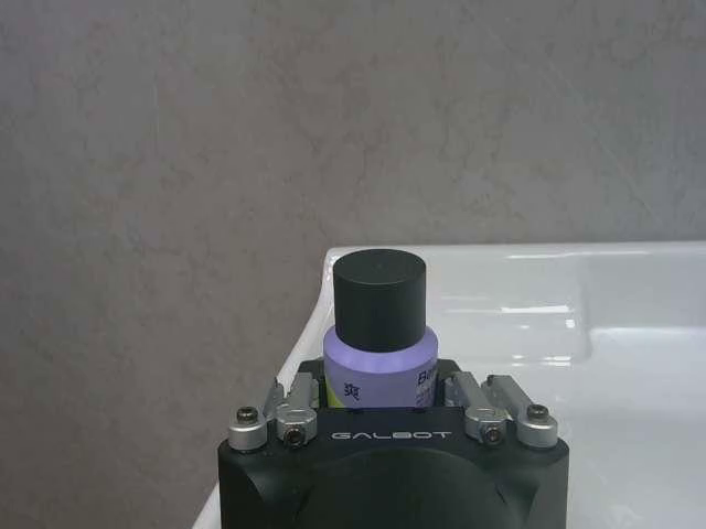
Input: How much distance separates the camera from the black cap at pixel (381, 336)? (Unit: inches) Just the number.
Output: 6.3
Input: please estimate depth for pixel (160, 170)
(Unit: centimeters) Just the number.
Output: 40.5
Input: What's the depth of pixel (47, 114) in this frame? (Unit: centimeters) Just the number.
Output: 40.4
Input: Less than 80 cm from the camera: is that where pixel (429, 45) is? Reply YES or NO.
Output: YES
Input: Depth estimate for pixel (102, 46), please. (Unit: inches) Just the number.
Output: 14.8
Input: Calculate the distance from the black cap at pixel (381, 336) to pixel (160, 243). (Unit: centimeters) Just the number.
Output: 34.5
